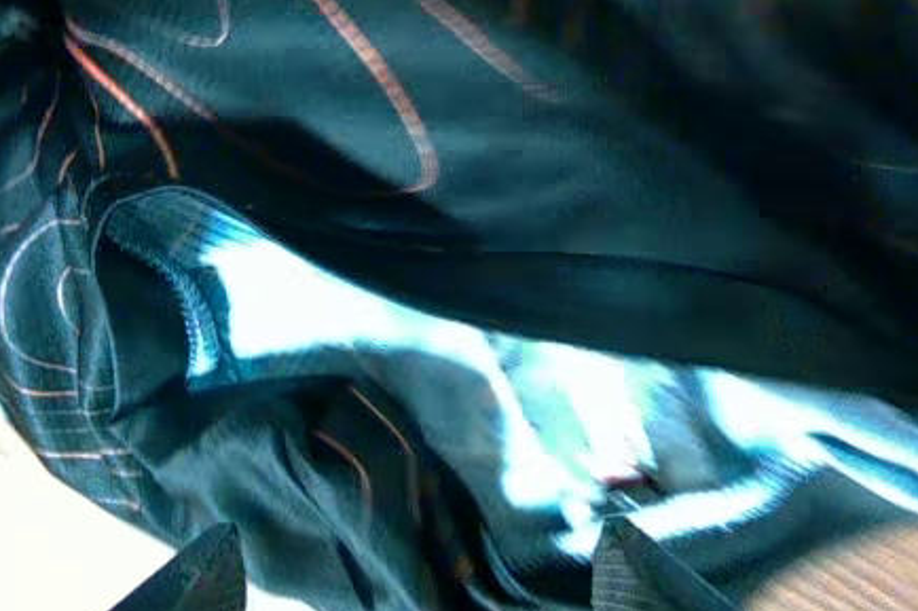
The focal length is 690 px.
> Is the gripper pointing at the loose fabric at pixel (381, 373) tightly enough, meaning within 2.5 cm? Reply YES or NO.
YES
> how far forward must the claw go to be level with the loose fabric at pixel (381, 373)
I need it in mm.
approximately 73 mm
